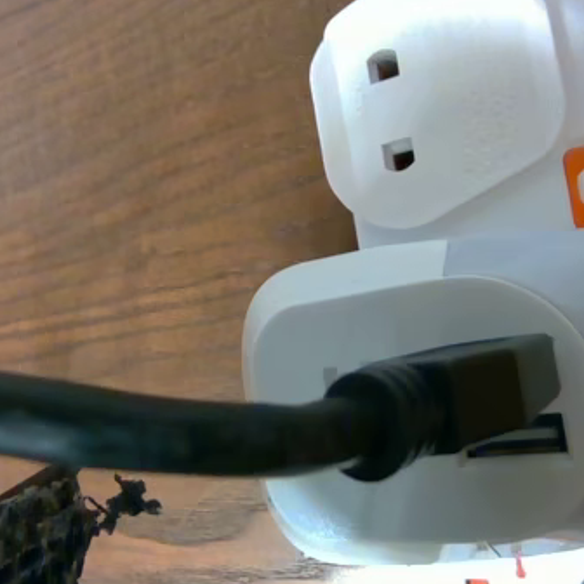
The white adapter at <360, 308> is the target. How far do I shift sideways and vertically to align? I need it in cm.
right 0.2 and up 3.4
